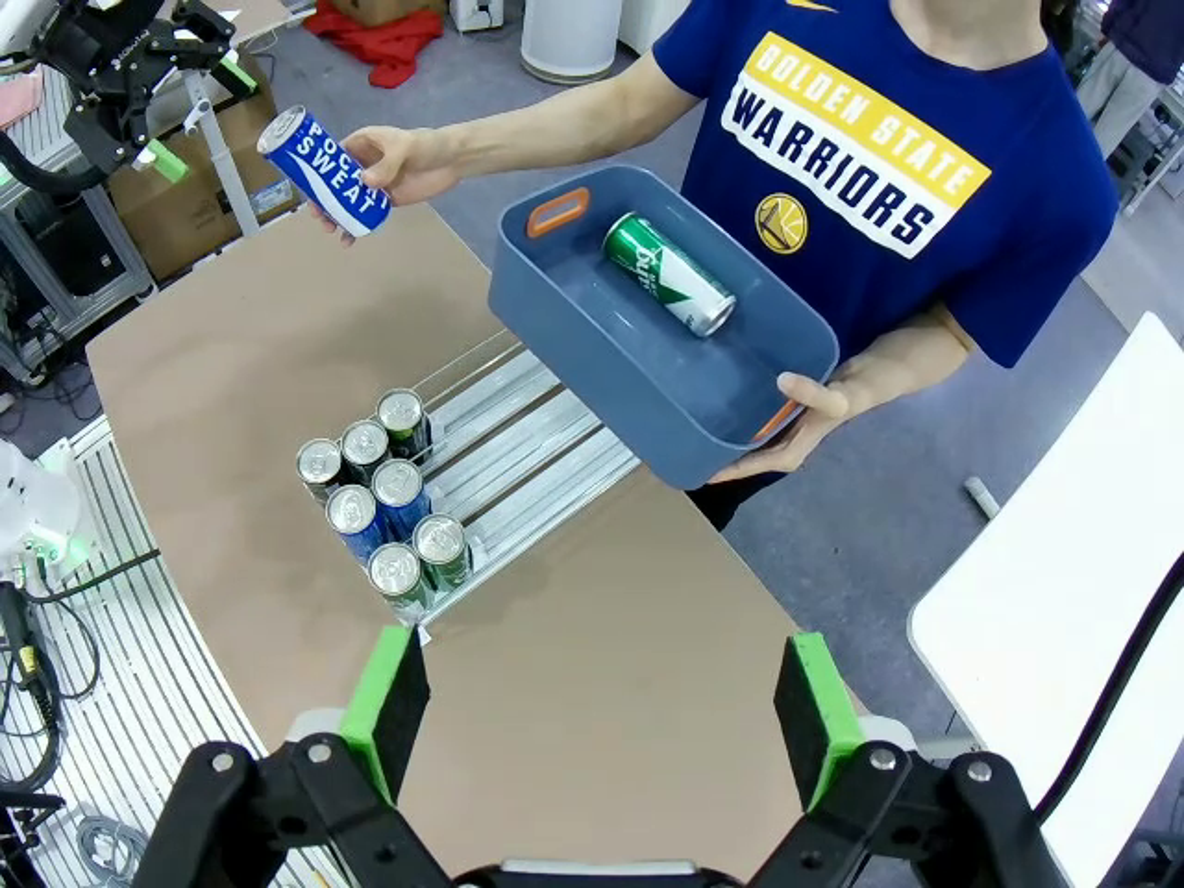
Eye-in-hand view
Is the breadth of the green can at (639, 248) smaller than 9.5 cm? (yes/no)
Yes
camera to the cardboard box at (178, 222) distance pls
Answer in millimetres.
2004 mm
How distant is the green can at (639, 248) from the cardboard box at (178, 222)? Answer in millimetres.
2110 mm
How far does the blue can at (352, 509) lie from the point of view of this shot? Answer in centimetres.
67.8 cm
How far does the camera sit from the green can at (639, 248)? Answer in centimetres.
62.3 cm
